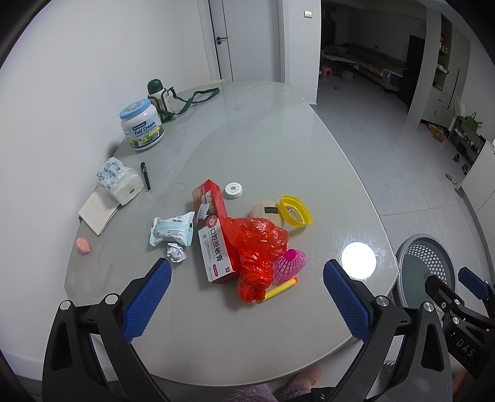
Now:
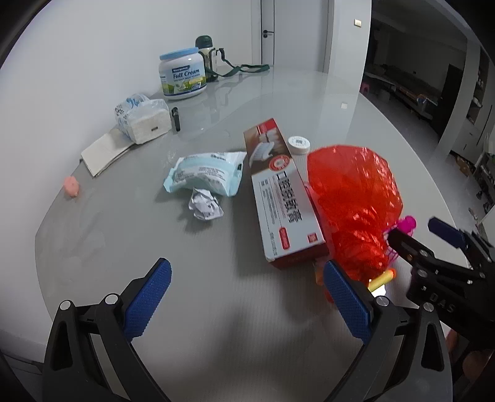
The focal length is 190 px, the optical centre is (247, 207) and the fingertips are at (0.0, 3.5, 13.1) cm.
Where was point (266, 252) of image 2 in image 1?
[208, 278]
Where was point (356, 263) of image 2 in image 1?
[249, 282]
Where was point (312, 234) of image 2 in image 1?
[227, 267]
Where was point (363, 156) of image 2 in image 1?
[245, 225]
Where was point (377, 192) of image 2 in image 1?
[257, 243]
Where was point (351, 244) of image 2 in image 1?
[245, 272]
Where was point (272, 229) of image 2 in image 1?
[209, 265]
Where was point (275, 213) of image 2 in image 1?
[210, 256]
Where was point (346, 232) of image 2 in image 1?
[242, 266]
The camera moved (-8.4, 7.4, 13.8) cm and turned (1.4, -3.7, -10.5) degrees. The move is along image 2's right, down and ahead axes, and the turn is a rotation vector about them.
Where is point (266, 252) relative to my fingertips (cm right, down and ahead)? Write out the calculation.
In image 1: (208, 278)
Lens distortion: too large to triangulate
Depth ≈ 15.9 cm
Right of the camera = (x - centre x) × depth / focal length = (266 - 247) × 15.9 / 190 = 1.6 cm
Down from the camera = (y - centre y) × depth / focal length = (252 - 207) × 15.9 / 190 = 3.8 cm
From the fingertips = (right, down, depth) - fingertips = (1.6, 3.8, 15.9) - (0.0, 3.5, 13.1) = (1.6, 0.3, 2.8) cm
If I closed now, would that point be between the fingertips? no
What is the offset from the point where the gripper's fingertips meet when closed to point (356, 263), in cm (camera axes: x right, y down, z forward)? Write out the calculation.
In image 1: (249, 282)
Lens distortion: too large to triangulate
Depth ≈ 12.2 cm
Right of the camera ≈ 8.2 cm
Down from the camera ≈ 4.3 cm
From the fingertips = (right, down, depth) - fingertips = (8.2, 4.3, 12.2) - (0.0, 3.5, 13.1) = (8.2, 0.8, -0.9) cm
If I closed now, would that point be between the fingertips? no
